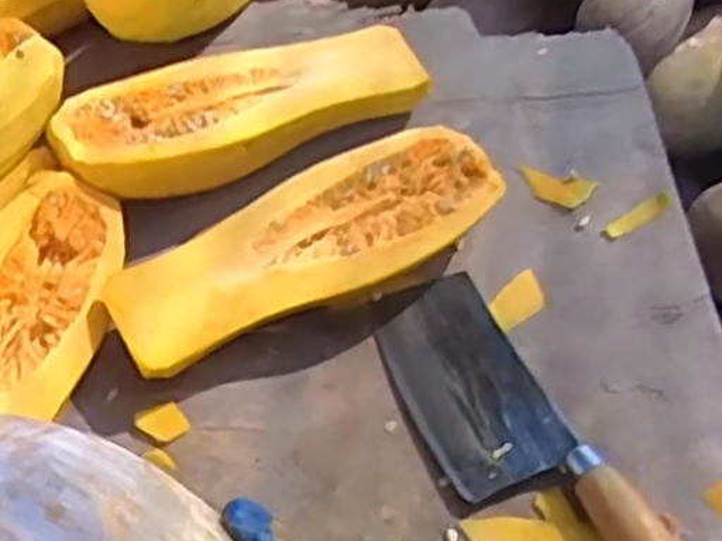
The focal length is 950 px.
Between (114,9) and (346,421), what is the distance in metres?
0.410

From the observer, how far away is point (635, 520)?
21.34 inches

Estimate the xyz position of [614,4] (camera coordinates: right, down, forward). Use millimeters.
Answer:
(232, -244, 881)

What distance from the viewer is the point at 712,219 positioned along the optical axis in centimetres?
87.1

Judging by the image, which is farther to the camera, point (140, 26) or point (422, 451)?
point (140, 26)

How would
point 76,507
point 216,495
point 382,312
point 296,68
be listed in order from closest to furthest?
1. point 76,507
2. point 216,495
3. point 382,312
4. point 296,68

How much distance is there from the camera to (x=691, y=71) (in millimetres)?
968

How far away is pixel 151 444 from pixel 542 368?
0.265 meters

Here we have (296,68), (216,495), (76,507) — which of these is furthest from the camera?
(296,68)

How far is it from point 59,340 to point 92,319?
1.07 inches

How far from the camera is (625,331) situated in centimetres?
66.4

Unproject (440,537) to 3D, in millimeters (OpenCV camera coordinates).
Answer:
(48, 161, 572)

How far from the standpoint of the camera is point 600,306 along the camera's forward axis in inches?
26.80

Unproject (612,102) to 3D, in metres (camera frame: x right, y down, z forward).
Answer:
(0.210, -0.141, 0.802)

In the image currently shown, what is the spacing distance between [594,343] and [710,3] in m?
0.523

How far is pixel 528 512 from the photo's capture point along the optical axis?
0.586 metres

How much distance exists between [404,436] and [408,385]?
38mm

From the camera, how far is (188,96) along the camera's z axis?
0.767 m

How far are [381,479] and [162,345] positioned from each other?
168 millimetres

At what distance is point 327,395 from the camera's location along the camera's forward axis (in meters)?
0.648

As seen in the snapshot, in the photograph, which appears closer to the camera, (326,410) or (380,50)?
(326,410)

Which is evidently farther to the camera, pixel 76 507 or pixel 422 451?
pixel 422 451

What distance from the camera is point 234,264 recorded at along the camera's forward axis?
667 mm
